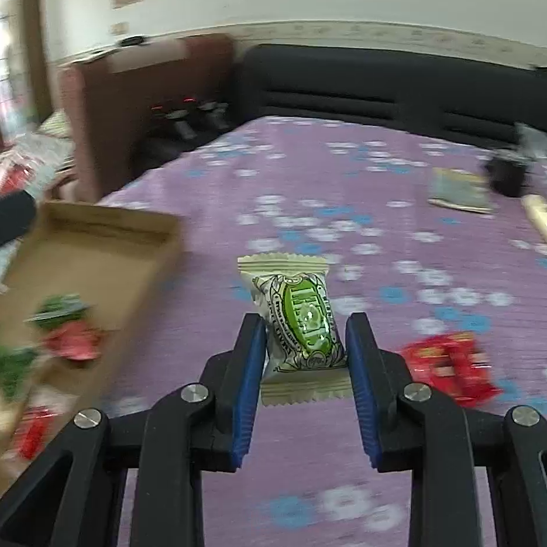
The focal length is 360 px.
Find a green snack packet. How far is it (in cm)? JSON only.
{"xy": [305, 368], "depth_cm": 10.9}
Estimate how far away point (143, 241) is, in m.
0.353
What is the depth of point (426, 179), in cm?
49.5
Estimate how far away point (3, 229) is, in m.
0.101
